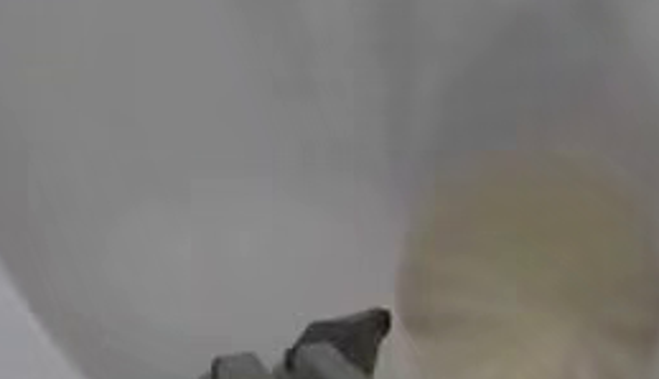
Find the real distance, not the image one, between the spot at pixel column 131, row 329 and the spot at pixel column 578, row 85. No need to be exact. roughly 6 inches
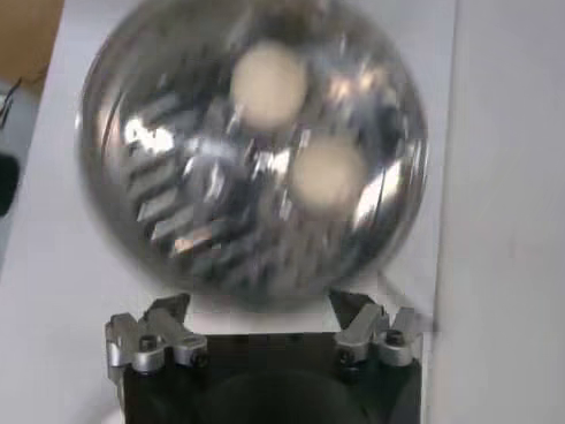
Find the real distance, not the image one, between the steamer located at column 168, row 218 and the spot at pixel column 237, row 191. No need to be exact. roughly 3 inches
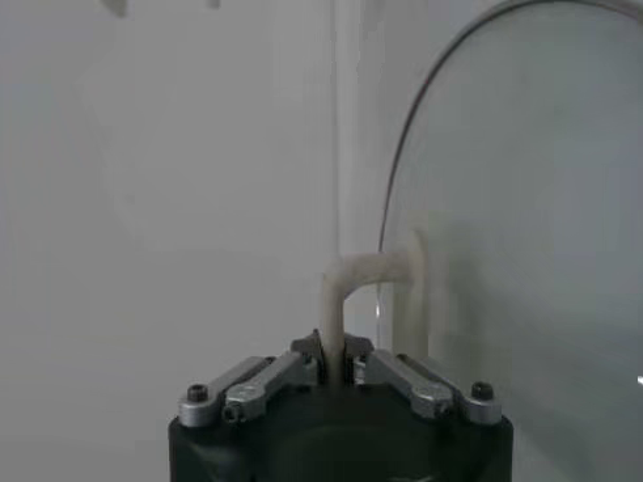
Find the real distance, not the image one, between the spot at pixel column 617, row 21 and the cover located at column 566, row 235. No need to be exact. roughly 3 inches
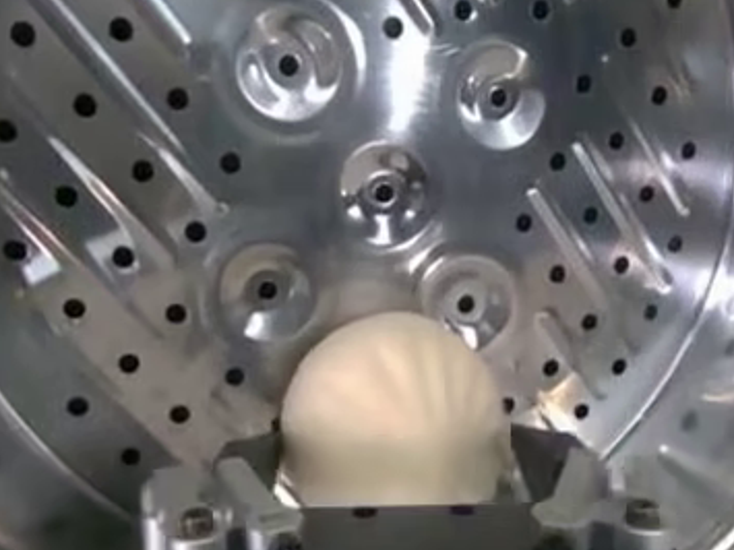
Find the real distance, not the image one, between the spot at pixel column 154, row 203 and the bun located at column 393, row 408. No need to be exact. roughly 4 inches
